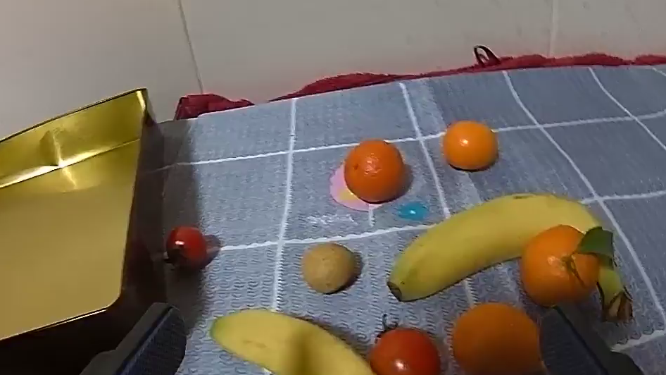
> If you set the pale beige round fruit at pixel <329, 268> next to the large orange fruit at pixel <372, 166> on a table, which would be smaller?
The pale beige round fruit.
> With the gripper camera view in mind, would the smaller orange fruit at pixel <467, 144> be wider than 2 cm?
Yes.
> In the photo, does the pale beige round fruit at pixel <329, 268> lie right or left of the smaller orange fruit at pixel <467, 144>?
Left.
